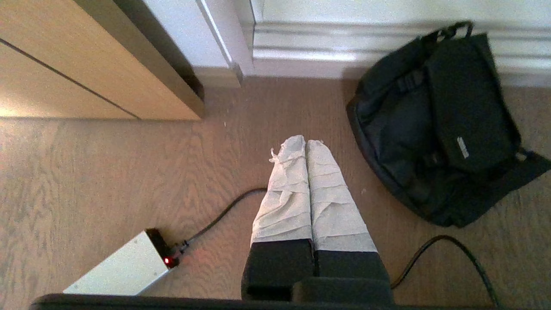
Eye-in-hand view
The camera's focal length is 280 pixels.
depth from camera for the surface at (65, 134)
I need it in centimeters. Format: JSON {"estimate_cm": 67.1}
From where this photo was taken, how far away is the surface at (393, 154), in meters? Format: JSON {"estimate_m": 0.544}
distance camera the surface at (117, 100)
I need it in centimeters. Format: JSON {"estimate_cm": 53.0}
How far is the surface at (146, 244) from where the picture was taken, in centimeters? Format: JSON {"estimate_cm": 57.3}
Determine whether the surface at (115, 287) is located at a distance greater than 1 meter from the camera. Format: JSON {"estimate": false}
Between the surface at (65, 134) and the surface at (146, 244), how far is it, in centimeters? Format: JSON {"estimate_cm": 35.1}
